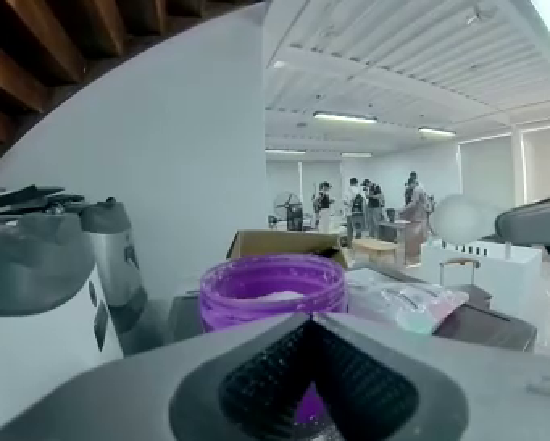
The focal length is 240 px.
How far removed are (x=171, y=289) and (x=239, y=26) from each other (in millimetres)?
1763

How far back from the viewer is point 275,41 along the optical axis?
5.490 feet

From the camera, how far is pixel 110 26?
85.5cm

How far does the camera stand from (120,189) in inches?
50.12

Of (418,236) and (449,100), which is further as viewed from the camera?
(418,236)

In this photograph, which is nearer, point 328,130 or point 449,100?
point 449,100

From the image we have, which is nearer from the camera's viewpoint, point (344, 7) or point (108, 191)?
point (108, 191)

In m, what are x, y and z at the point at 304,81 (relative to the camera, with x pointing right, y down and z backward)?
(0.337, -1.742, -2.757)

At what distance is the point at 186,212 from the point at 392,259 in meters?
3.551

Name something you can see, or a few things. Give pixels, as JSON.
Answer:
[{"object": "ceiling strip light", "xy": [549, 20]}]

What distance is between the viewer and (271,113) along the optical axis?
365.6cm

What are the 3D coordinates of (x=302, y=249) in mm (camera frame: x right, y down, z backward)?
(135, 147, -1214)

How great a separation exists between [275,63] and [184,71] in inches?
43.20

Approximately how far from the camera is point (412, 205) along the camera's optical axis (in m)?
4.270

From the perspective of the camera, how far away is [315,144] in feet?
14.327

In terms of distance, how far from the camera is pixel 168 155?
1.349 meters

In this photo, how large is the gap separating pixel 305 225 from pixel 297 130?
6.154 feet

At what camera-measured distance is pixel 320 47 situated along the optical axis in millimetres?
2067
